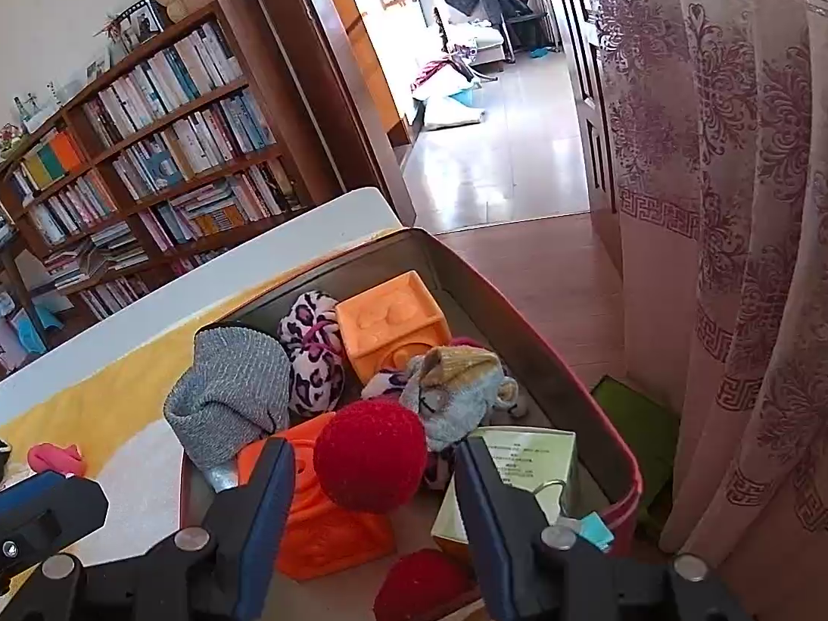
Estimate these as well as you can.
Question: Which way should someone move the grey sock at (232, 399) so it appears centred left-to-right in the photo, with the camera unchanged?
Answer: right

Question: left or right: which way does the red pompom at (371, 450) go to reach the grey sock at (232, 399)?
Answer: left

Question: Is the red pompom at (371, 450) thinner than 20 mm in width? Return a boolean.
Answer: false

